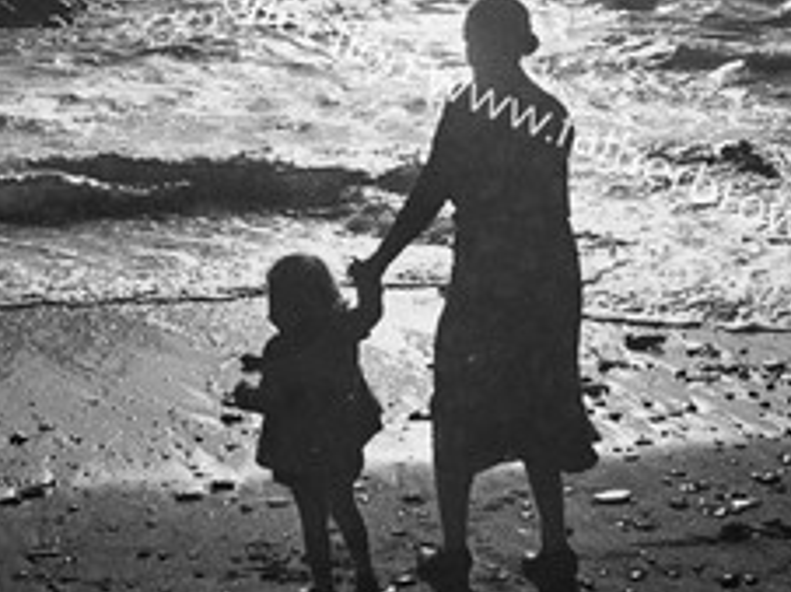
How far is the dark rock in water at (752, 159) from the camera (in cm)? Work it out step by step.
Endpoints: (721, 145), (779, 176)
Physical size ≈ 31.8 cm
Apparent size = sqrt((779 - 721)^2 + (176 - 145)^2) = 66 px
Focal length ≈ 1490 px
Distance = focal length * physical size / apparent size = 1490 * 31.8 / 66 = 717.9 cm
